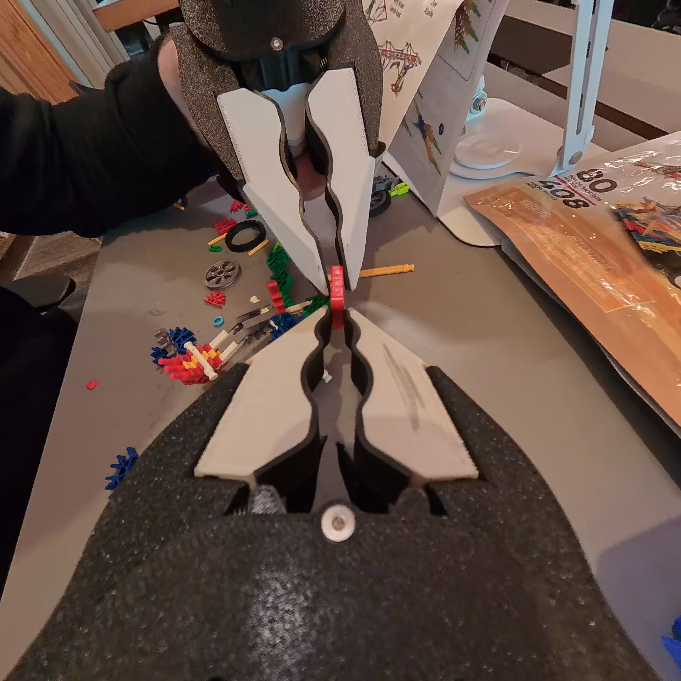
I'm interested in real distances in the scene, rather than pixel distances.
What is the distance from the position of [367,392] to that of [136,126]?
32.1 centimetres

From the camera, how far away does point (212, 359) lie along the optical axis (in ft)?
0.656

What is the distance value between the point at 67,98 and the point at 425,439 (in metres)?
0.956

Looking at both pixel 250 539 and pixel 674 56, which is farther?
pixel 674 56

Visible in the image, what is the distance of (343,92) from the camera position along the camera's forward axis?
13.5 cm

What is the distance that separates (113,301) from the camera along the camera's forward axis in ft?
0.987

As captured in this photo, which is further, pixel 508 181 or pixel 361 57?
pixel 508 181

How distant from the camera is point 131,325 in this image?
0.907 feet

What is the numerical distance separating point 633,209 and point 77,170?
49.5 cm

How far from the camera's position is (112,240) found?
36.3cm

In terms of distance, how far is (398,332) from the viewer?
0.709 ft

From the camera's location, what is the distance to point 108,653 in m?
0.038

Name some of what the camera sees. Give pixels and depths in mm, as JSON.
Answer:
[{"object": "black tyre", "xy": [245, 239], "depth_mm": 311}, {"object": "grey wheel", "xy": [222, 274], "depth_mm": 281}]

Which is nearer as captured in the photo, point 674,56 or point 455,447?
point 455,447

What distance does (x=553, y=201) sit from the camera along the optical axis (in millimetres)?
233

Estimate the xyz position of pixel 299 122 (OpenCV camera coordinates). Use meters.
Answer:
(-0.023, -0.121, 0.158)

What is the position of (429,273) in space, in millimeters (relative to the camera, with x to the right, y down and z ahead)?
(74, -56, 239)

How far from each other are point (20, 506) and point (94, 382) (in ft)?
0.359
